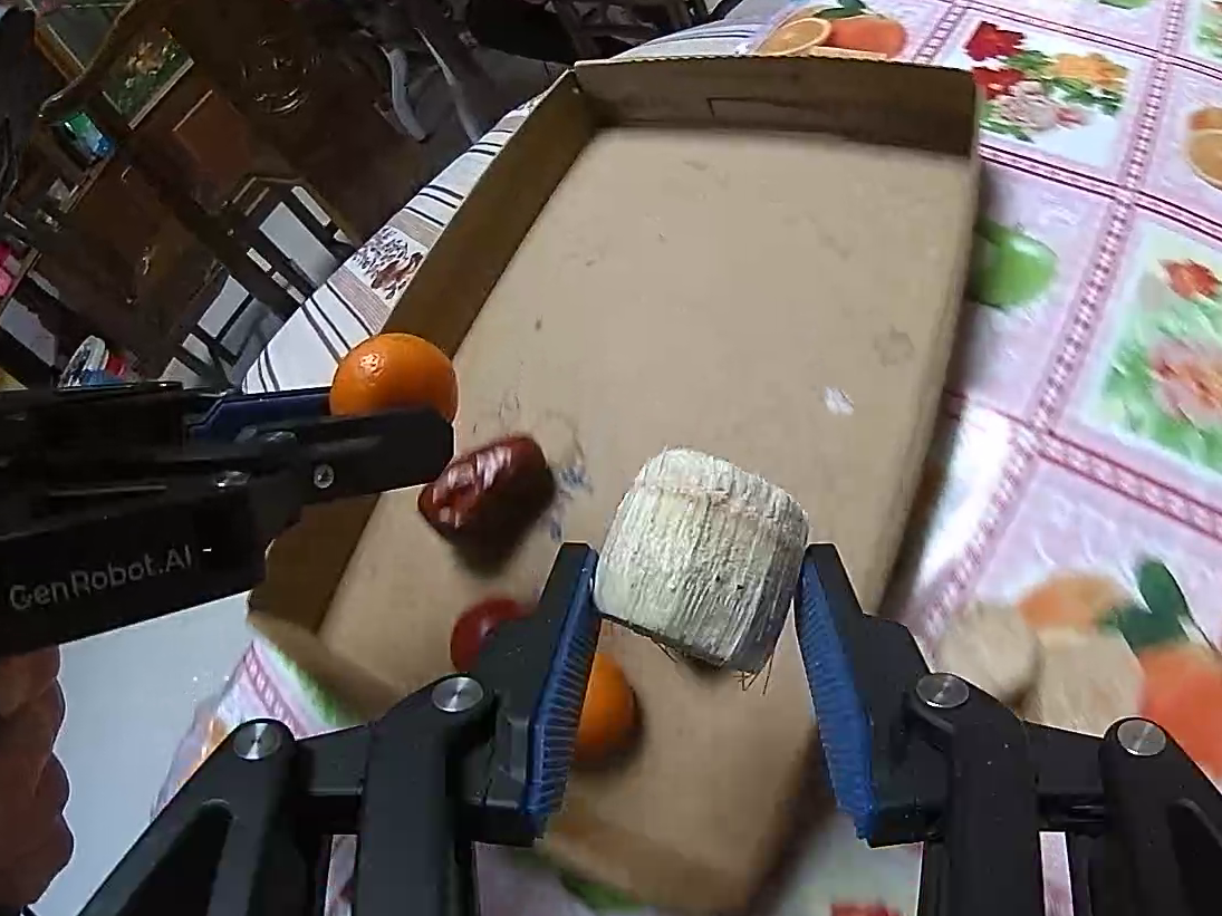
> distance from camera to the white chunk located at (703, 552)?
~103 millimetres
> Now find how far the small orange fruit located at (393, 370) is from the white chunk located at (703, 552).
~95 millimetres
> How wide must the gripper open to fit around the white chunk located at (703, 552)?
~32 millimetres
